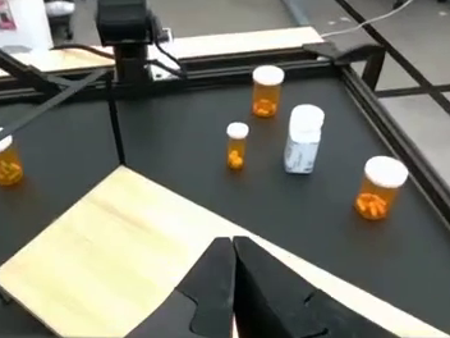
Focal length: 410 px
**Question:** Moving the newly placed bottle at (306, 115) only sideways to close the gap with the white cap at (385, 172), does it go left or right?
A: left
B: right
**Answer:** B

**Question:** Sorting the white cap at (385, 172) and the newly placed bottle at (306, 115) by pixel x in ascending order, which comes first, the white cap at (385, 172) or the newly placed bottle at (306, 115)?
A: the white cap
B: the newly placed bottle
**Answer:** B

